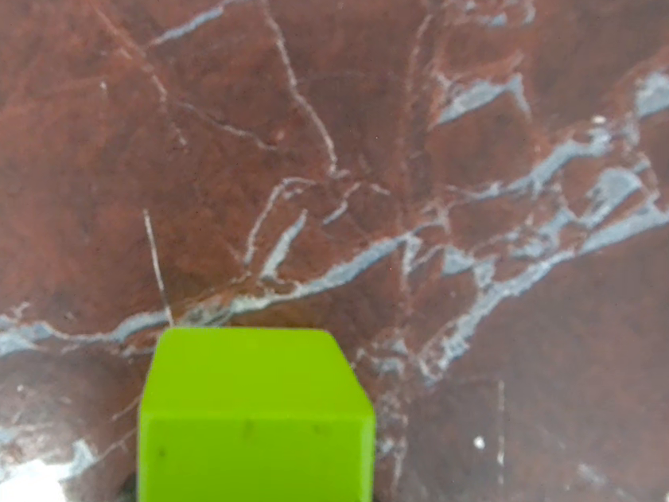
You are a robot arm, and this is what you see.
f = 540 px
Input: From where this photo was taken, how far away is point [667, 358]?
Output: 11.6 centimetres.
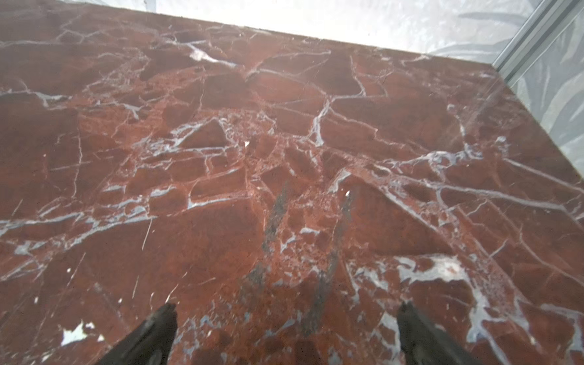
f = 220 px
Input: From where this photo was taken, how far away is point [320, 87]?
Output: 28.3 centimetres.
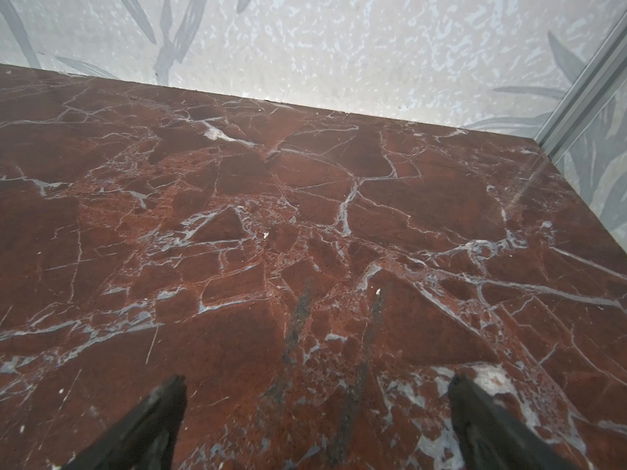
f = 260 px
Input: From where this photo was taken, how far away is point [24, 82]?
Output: 36.2 centimetres.
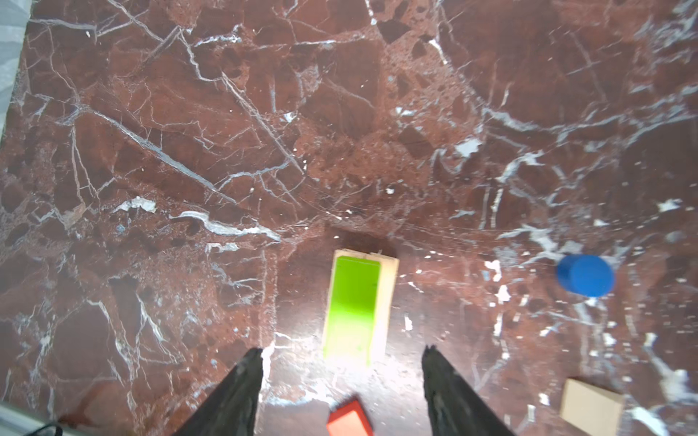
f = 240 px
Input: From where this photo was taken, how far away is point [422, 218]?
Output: 22.5 centimetres.
